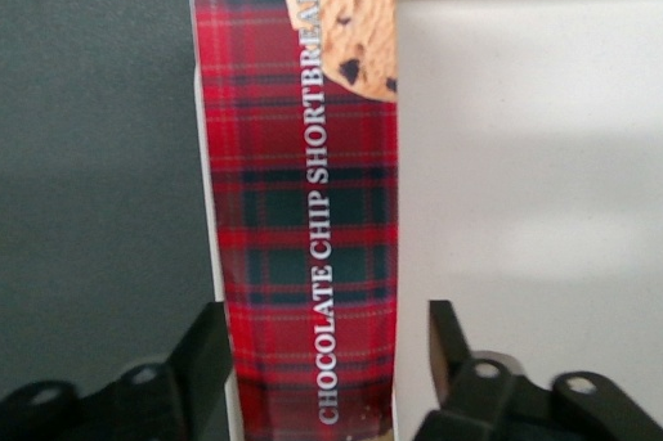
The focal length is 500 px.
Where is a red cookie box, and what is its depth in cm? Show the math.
Position in the image: (303, 198)
Edge pixels: (213, 201), (397, 195)
Span in the image = √((397 - 213)² + (201 - 195)²) = 184 px
Real span ≈ 4.7 cm
Distance from the camera = focal length · real span / span in the image = 500 · 4.7 / 184 = 12.8 cm
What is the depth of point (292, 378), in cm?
13.4
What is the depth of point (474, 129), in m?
0.183
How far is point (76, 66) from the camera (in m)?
0.182
